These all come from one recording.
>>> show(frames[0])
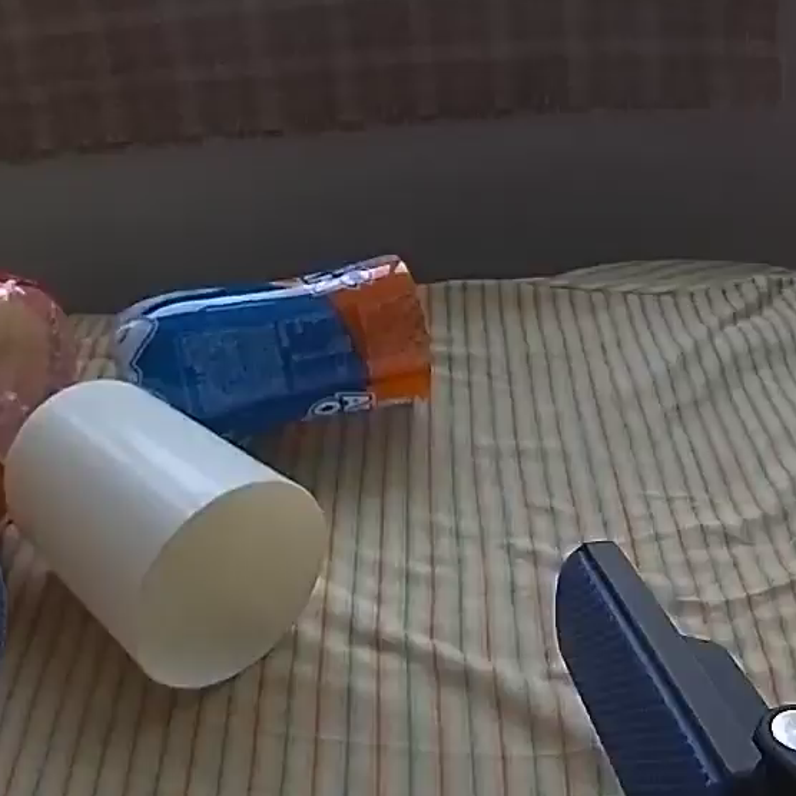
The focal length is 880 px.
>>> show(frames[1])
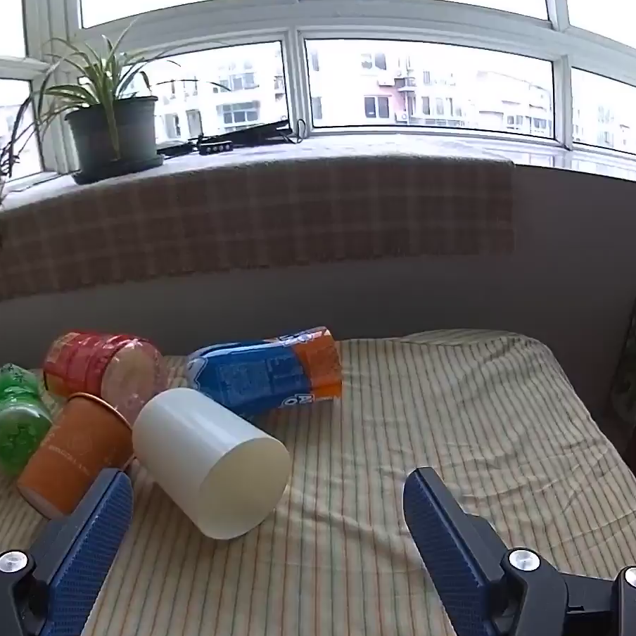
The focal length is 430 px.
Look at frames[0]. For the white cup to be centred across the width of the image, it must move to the right.
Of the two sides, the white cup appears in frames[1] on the left.
